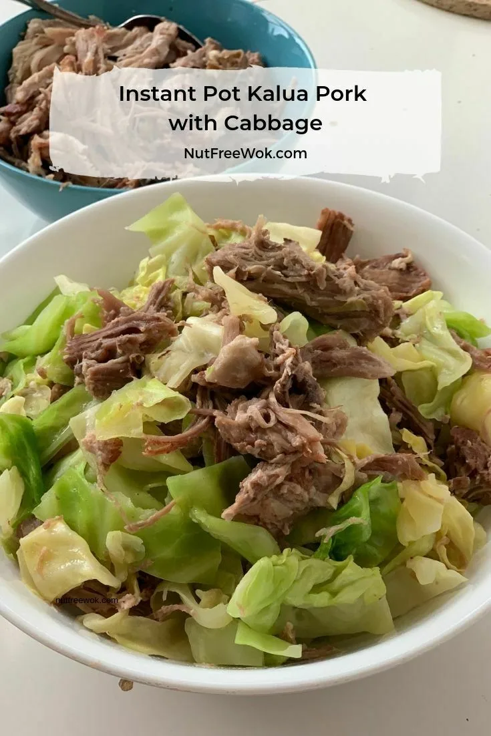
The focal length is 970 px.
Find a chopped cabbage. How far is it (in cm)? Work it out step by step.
Position in the image: (158, 538)
Opposite edges: (49, 491), (217, 566)
Span in pixels = sqrt((217 - 49)^2 + (566 - 491)^2) = 184 px
Physical span: about 7.2 cm
Depth = focal length * physical span / span in pixels = 970 * 7.2 / 184 = 38.0 cm
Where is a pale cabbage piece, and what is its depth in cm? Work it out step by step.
Position in the image: (310, 596)
Opposite edges: (235, 590), (381, 599)
Span in pixels = sqrt((381 - 235)^2 + (599 - 590)^2) = 146 px
Physical span: about 5.6 cm
Depth = focal length * physical span / span in pixels = 970 * 5.6 / 146 = 37.2 cm
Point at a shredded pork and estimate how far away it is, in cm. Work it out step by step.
Position in the image: (307, 283)
Opposite edges: (222, 248), (389, 318)
Span in pixels = sqrt((389 - 222)^2 + (318 - 248)^2) = 181 px
Physical span: about 7.9 cm
Depth = focal length * physical span / span in pixels = 970 * 7.9 / 181 = 42.3 cm
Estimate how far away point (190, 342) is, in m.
0.406
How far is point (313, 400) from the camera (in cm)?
39.3
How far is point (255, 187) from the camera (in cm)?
49.3
